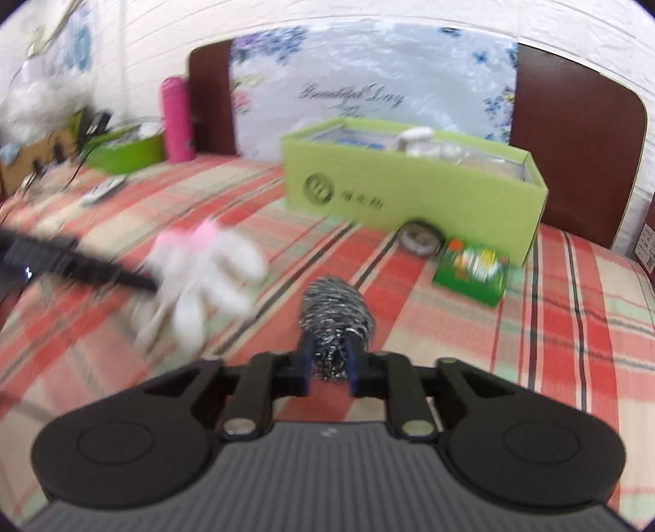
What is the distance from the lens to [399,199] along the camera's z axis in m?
0.286

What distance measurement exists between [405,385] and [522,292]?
22.4 cm

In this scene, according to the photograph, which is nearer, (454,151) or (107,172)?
(454,151)

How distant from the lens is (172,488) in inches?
1.38

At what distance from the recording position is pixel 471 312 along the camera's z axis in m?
0.222

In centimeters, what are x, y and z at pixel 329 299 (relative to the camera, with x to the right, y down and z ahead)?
(0.1, 1.7, 15.1)

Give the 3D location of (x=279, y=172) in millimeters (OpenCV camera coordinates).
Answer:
(-78, -148, 466)

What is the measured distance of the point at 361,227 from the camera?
12.65 inches

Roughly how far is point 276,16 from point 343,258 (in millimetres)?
461

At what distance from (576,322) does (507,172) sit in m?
0.225

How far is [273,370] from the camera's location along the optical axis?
0.087 metres

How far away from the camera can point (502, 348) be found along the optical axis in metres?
0.191

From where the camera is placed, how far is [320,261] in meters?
0.272

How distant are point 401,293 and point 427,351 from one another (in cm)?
5.9

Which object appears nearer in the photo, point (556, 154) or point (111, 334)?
point (111, 334)

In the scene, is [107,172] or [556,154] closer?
[556,154]

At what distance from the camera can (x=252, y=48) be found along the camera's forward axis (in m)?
0.429
